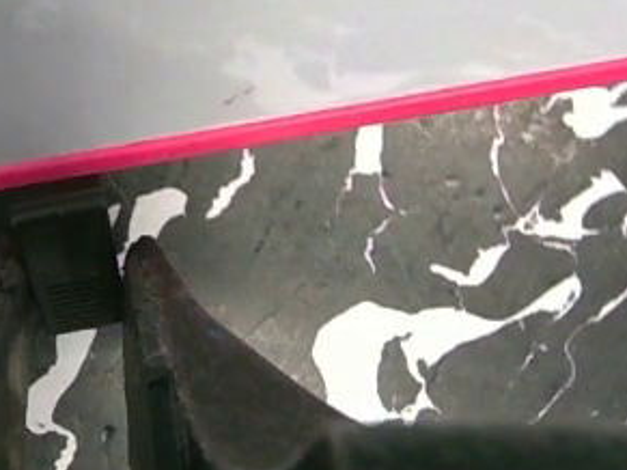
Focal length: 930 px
Prompt: Judging from the image, how far is pixel (460, 139) from pixel (57, 371)? Give it in m. Tell me briefly.
Response: 0.081 meters or so.

Prompt: So how far away from us is pixel (496, 156) in this picture? Give it in m. Answer in a sentence.
Response: Pixel (496, 156) sits about 0.171 meters away.

Prompt: Estimate the distance between the camera and pixel (57, 371). Give it in m. Tell me briefly.
Response: Depth: 0.165 meters.

Prompt: Work out how far pixel (621, 192) is from the camera's viewpoint. Give it in m. Answer in a sentence.
Response: It's about 0.179 meters away.

Prompt: Please report the distance between the lens and pixel (593, 404). Give it in m. Tell me briefly.
Response: Looks like 0.191 meters.

Prompt: From the camera, how far is pixel (220, 309)? Give it in m. Tell me briefly.
Response: 0.168 meters or so.

Prompt: Let me check the distance from pixel (207, 167) to pixel (220, 309). Give it in m. Tell me briefly.
Response: Close to 0.027 meters.

Prompt: Tell me the distance between the camera and pixel (207, 167). Give it in m. Tell me briefly.
Response: 0.158 meters from the camera.

